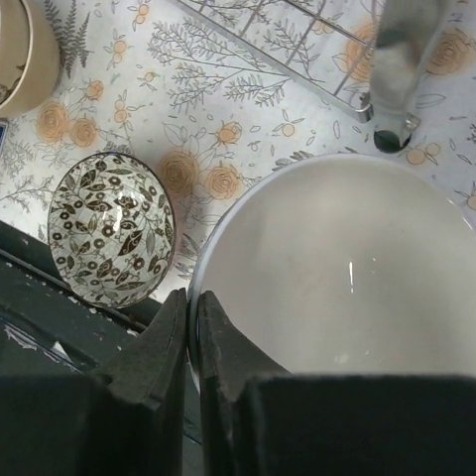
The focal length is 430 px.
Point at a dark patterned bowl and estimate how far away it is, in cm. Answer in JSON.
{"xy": [111, 228], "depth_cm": 37.3}
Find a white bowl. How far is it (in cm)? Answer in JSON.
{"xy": [356, 268], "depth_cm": 17.2}
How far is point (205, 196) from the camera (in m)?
0.349
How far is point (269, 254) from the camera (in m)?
0.166
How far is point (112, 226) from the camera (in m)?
0.373
